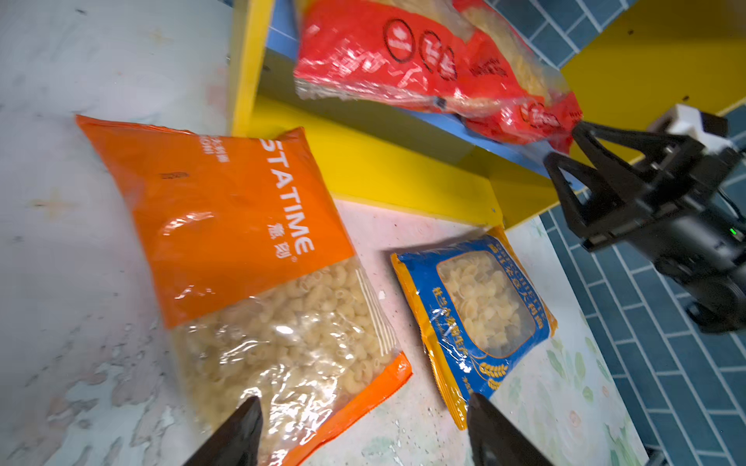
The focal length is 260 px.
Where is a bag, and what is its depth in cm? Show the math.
Position in the image: (281, 331)
Endpoints: (185, 131), (326, 441)
Size in the image = √((326 - 185)² + (441 - 131)²) = 341 px
Physical size ≈ 24.5 cm
Depth = focal length × physical size / size in the image = 260 × 24.5 / 341 = 18.7 cm
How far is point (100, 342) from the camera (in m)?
0.177
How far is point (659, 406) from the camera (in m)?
0.520
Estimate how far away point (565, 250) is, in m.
0.666
